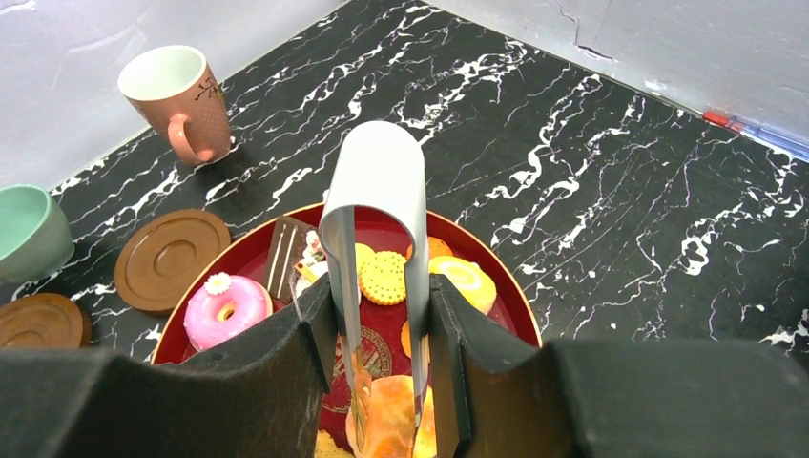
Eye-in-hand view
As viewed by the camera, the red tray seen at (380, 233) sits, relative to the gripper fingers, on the left.
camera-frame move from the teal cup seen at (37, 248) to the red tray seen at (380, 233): 30 centimeters right, 1 centimeter up and 4 centimeters forward
